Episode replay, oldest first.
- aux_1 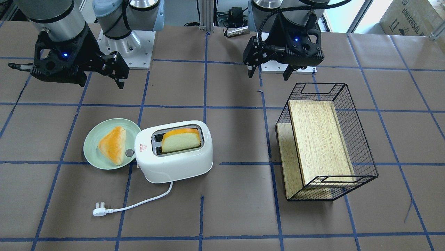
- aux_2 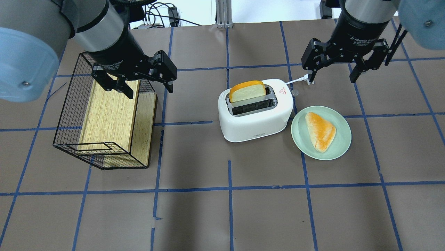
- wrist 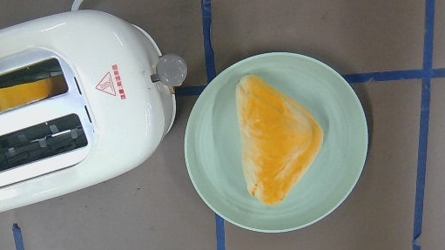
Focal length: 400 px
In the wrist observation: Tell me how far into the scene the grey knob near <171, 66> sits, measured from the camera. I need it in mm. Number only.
311
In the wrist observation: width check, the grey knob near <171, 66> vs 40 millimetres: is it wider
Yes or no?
No
